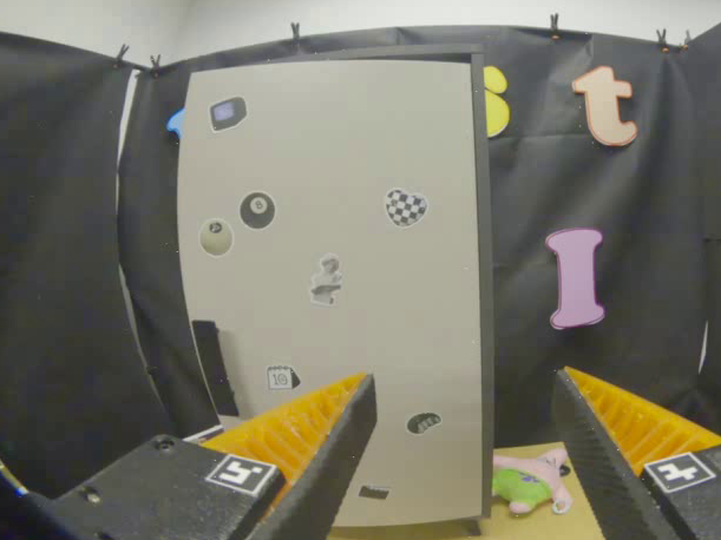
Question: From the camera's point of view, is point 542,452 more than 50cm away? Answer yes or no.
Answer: yes

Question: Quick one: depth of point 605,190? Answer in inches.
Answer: I'd say 36.6in.

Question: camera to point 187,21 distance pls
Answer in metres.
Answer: Estimated at 1.254m.

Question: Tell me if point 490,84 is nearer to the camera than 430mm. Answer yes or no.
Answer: no

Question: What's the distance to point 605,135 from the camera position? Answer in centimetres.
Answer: Maybe 90.5cm.

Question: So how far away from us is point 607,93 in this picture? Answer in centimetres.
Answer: Approximately 88.4cm.

